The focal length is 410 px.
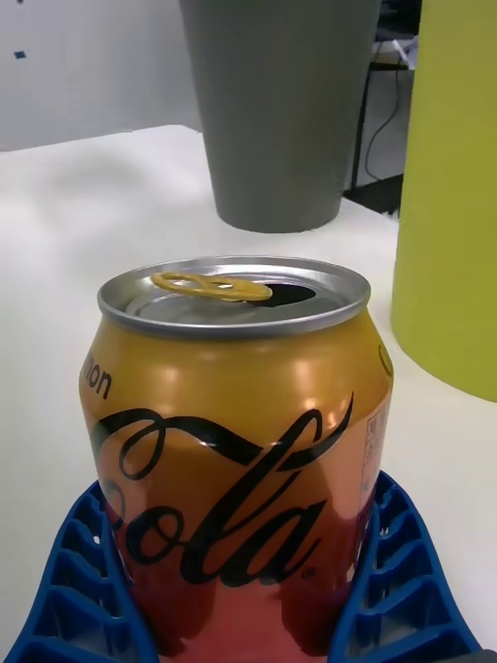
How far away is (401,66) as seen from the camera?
1.931 meters

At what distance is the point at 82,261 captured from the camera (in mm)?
457

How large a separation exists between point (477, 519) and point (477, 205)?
16.7 centimetres

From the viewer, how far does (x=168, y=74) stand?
144.8 centimetres

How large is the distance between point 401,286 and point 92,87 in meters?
1.463

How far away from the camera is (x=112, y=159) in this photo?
2.600 ft

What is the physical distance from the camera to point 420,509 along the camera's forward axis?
221 mm

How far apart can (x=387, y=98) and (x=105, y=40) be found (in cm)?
153.5

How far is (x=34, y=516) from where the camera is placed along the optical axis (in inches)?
8.75

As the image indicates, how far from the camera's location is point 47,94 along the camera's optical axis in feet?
4.290

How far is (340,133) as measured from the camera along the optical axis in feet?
1.396

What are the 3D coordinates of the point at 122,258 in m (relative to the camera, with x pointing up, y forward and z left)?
(0.087, 0.462, 0.138)

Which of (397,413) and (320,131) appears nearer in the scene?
(397,413)

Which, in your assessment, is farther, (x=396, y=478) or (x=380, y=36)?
(x=380, y=36)

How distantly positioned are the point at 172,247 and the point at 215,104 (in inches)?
6.29

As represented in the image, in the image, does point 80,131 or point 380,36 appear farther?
point 380,36

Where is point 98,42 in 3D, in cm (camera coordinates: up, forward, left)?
(94.1, 129.6, 46.8)

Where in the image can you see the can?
[237,435]
